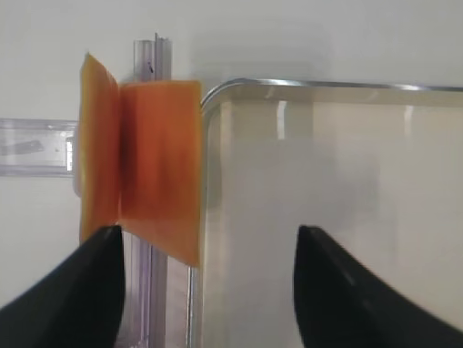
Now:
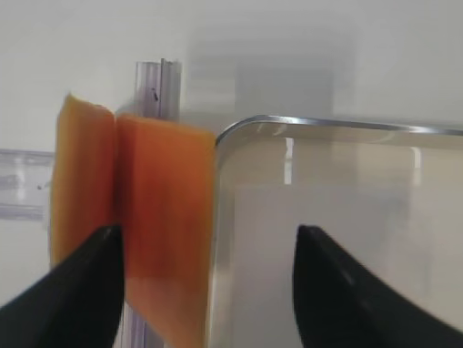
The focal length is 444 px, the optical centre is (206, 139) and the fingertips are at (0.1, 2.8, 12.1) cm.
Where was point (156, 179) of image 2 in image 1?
[154, 135]
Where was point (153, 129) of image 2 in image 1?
[150, 90]
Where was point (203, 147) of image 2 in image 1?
[192, 95]
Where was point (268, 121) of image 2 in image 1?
[253, 83]
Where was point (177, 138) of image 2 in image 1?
[170, 92]
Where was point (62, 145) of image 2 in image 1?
[85, 96]
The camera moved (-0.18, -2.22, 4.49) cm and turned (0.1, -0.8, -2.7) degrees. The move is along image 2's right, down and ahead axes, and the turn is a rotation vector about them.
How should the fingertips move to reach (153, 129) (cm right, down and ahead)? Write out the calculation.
Match in image 1: (150, 90)
Lens distortion: small
With the camera's turn undone = (150, 90) rotated by (-0.1, 0.8, 2.7) degrees = (159, 88)
Shift in y = 88 − 129 = -41 px
Pixels from centre = 88 − 139 = -51 px
Depth = (focal length × move down − pixels from centre × move ahead) / shift = (444 × (-2.22) − (-51) × 4.49) / (-41) = (-985.68 − (-228.99)) / (-41) = -756.69 / (-41) = 18.5 cm
Right of the camera = (x − centre x) × depth / focal length = (153 − 206) × 18.5 / 444 = -2.2 cm
Down from the camera = (y − centre y) × depth / focal length = (129 − 139) × 18.5 / 444 = -0.4 cm
From the fingertips = (right, down, depth) − fingertips = (-2.2, -0.4, 18.5) − (0.1, 2.8, 12.1) = (-2.3, -3.2, 6.4) cm
Would the fingertips close on that exact spot? no
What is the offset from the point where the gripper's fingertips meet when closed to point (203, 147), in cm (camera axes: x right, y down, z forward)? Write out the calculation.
Match in image 1: (192, 95)
Lens distortion: small
With the camera's turn undone = (192, 95) rotated by (-0.1, 0.8, 2.7) degrees = (200, 95)
Shift in y = 95 − 147 = -52 px
Pixels from centre = 95 − 139 = -44 px
Depth = (focal length × move down − pixels from centre × move ahead) / shift = (444 × (-2.22) − (-44) × 4.49) / (-52) = (-985.68 − (-197.56)) / (-52) = -788.12 / (-52) = 15.2 cm
Right of the camera = (x − centre x) × depth / focal length = (203 − 206) × 15.2 / 444 = -0.1 cm
Down from the camera = (y − centre y) × depth / focal length = (147 − 139) × 15.2 / 444 = 0.3 cm
From the fingertips = (right, down, depth) − fingertips = (-0.1, 0.3, 15.2) − (0.1, 2.8, 12.1) = (-0.2, -2.5, 3.1) cm
Would the fingertips close on that exact spot? no
